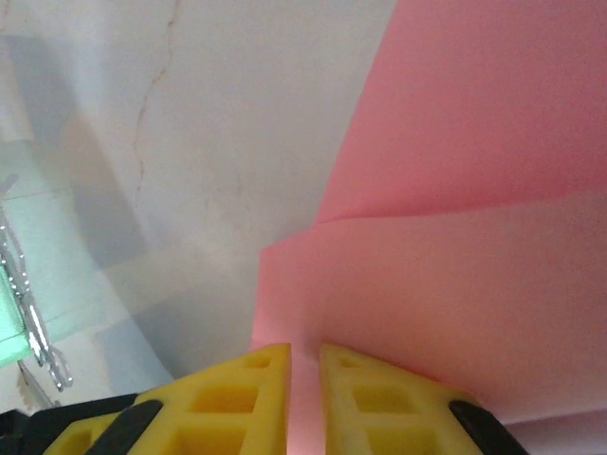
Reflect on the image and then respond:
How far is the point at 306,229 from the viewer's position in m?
0.09

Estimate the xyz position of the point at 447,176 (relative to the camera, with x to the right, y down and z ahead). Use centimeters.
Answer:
(2.4, -0.8, 6.1)

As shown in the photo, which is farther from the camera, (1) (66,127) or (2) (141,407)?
(1) (66,127)

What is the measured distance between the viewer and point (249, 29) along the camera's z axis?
79 mm

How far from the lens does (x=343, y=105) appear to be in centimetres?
7.0

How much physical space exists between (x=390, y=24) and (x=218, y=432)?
0.232 feet

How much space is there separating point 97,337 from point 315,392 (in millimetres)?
204

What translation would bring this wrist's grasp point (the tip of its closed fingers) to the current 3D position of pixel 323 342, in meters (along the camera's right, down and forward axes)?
(0.004, -0.005, -0.001)

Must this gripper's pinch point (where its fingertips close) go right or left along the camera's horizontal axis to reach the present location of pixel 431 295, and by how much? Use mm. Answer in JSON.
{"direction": "right", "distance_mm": 23}

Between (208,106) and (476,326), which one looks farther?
(208,106)

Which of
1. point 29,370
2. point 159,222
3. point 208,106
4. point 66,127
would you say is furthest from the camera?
point 29,370

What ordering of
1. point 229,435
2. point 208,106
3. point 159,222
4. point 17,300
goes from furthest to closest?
point 17,300
point 159,222
point 208,106
point 229,435

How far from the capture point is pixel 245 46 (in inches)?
3.20

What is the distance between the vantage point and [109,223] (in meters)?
0.17

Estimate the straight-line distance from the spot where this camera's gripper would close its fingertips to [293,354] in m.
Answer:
0.009

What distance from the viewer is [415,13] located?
0.185 ft

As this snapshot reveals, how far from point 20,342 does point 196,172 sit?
1.558 feet

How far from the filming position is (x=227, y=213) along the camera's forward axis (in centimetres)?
10.5

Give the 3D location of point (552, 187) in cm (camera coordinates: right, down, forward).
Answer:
(3.5, -0.6, 5.2)

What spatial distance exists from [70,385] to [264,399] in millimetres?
412

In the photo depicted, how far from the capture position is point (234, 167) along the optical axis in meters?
0.10

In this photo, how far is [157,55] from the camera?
0.10 meters

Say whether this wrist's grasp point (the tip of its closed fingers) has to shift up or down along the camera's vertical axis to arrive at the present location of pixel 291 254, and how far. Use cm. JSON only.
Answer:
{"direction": "up", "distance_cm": 2.7}

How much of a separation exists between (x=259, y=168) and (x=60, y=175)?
0.15m

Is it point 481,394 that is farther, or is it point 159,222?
point 159,222

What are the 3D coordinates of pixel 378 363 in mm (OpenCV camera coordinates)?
(16, 29, 78)
